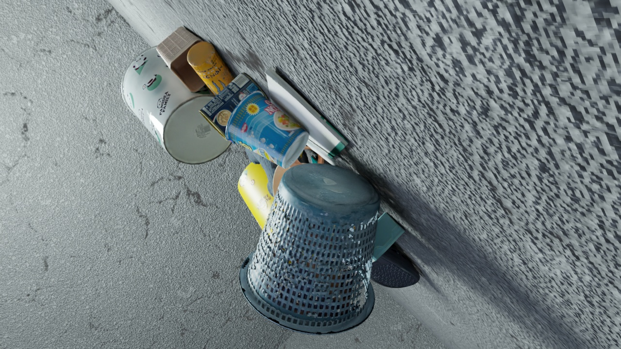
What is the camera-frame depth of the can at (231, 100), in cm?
83.5
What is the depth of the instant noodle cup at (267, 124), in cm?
72.7
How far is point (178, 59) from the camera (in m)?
0.92
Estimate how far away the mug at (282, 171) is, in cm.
82.3
